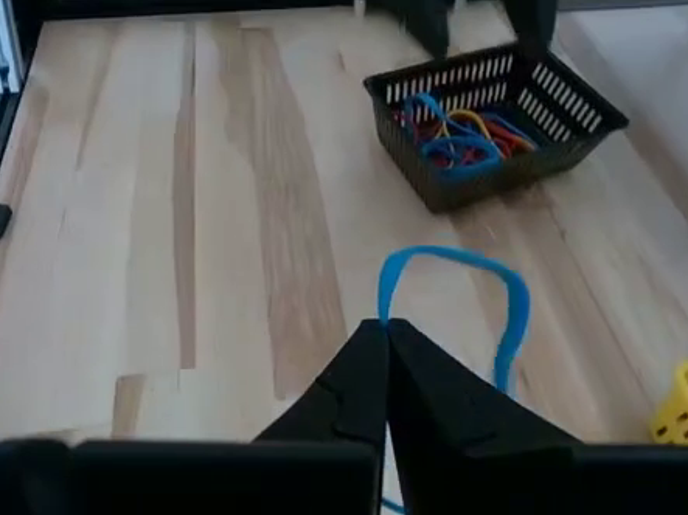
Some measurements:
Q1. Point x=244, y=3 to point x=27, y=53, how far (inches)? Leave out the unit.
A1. 8.2

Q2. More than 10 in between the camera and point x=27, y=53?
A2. Yes

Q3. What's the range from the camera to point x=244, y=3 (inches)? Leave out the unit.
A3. 19.8

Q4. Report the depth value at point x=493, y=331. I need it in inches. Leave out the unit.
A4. 12.3

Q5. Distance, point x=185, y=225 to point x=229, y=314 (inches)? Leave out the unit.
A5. 3.1

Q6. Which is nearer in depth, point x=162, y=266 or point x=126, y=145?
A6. point x=162, y=266

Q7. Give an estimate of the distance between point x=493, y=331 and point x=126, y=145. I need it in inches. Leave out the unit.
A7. 11.9

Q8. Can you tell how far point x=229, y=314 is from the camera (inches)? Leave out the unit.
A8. 12.1

